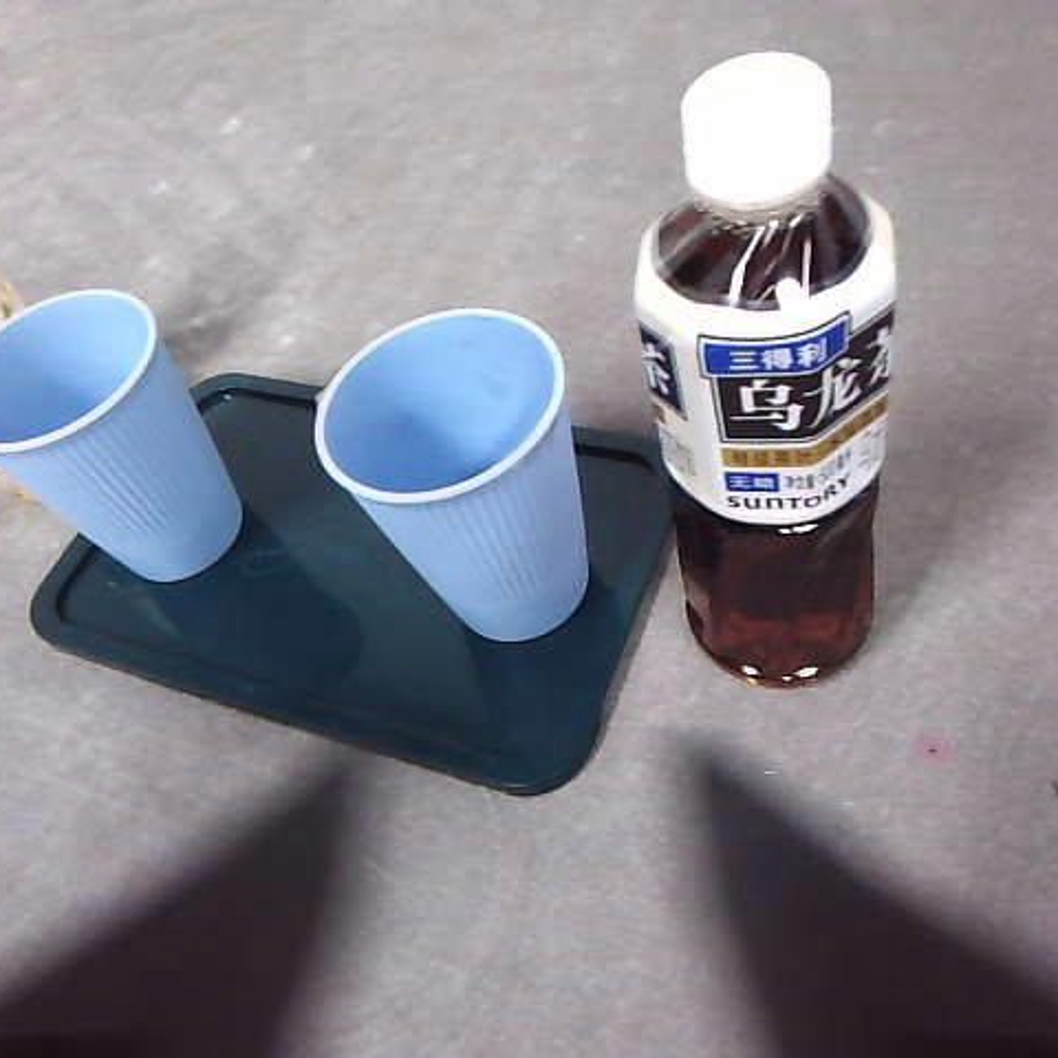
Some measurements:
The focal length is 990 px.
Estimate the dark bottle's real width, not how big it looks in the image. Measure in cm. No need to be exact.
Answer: 6
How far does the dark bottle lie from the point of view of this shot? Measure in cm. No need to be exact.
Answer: 24
